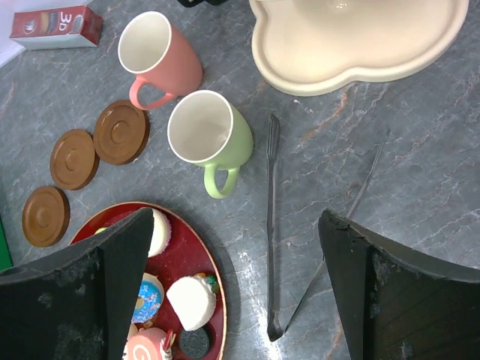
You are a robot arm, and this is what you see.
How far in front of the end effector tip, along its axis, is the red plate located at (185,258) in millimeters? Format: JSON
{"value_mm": 98}

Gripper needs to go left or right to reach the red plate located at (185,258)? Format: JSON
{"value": "left"}

